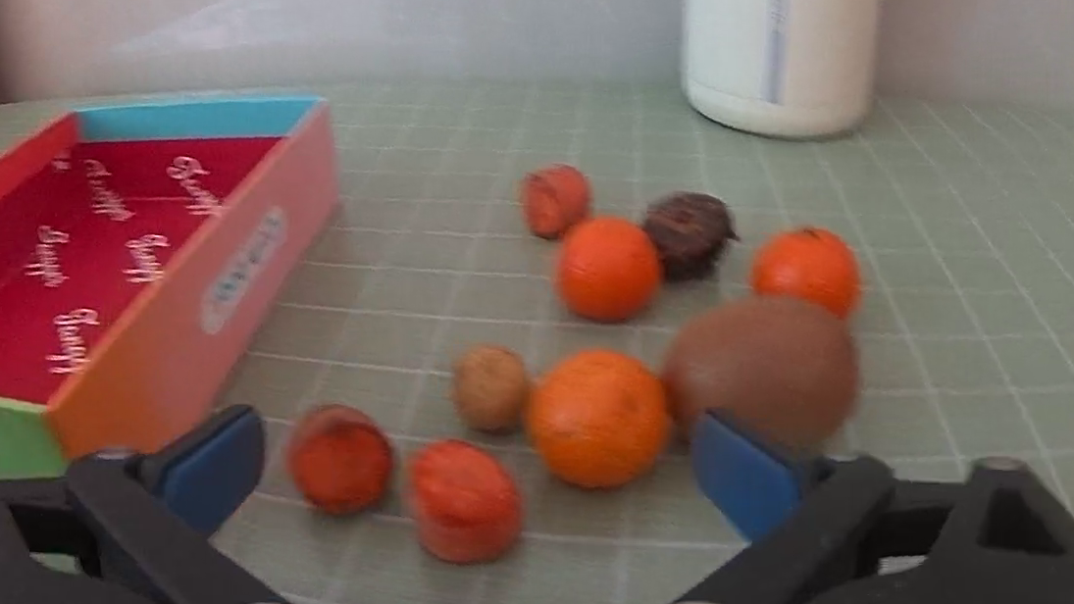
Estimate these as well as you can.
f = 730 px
(1) If x-coordinates increased from the right edge toward the left edge, would the brown fruit at x=770, y=361 have a lower x-coordinate than the orange at x=595, y=414?
Solution: yes
(2) Say the brown fruit at x=770, y=361 is blown rightward. Does it drift toward the middle or the edge of the image?
Solution: the edge
